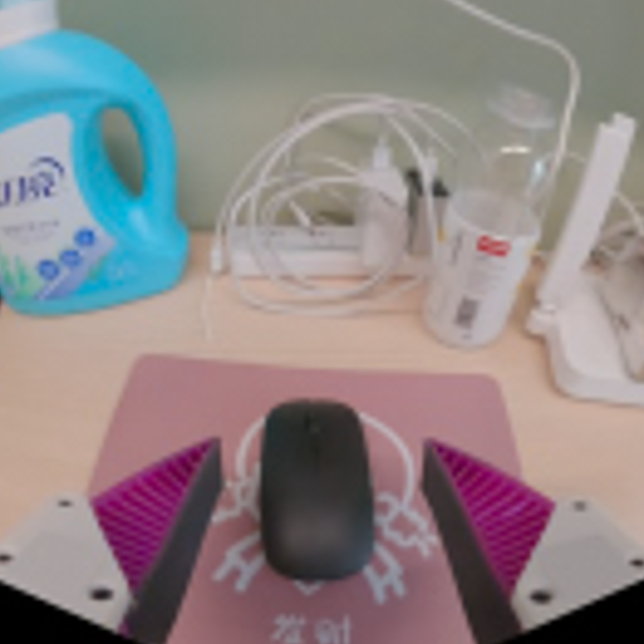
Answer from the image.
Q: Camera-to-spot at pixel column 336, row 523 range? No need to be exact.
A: 18 centimetres
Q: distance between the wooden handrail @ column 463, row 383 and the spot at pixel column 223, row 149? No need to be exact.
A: There isn't a wooden handrail in this view.
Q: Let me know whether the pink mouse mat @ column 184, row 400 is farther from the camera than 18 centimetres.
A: yes
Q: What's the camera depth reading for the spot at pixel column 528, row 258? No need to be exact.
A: 25 centimetres
